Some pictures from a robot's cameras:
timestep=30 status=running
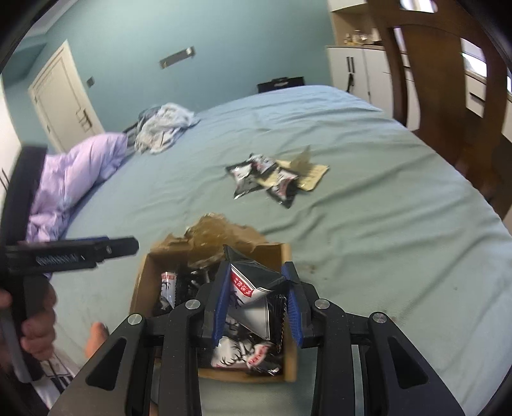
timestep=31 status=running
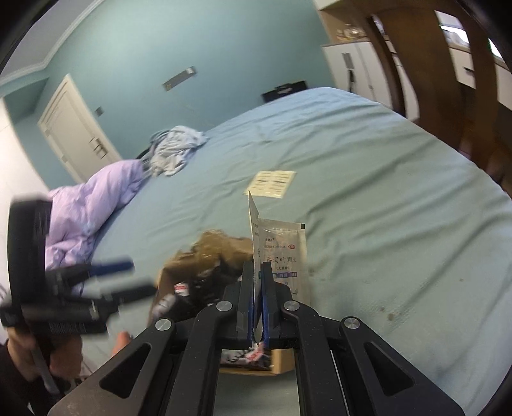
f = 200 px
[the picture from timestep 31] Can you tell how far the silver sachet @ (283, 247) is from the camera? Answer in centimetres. Around 13.9cm.
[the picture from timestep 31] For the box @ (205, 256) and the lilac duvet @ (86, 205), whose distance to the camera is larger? The lilac duvet.
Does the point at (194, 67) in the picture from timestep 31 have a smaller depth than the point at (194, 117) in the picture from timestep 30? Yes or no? No.
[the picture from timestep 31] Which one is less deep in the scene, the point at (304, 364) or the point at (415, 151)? The point at (304, 364).
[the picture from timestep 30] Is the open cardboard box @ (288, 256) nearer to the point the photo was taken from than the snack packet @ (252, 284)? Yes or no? No.
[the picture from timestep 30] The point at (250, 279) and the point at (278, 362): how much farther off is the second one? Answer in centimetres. Around 3.8cm.
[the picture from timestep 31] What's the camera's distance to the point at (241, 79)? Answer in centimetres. Around 146.7cm.
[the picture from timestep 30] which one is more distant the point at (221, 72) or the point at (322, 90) The point at (221, 72).
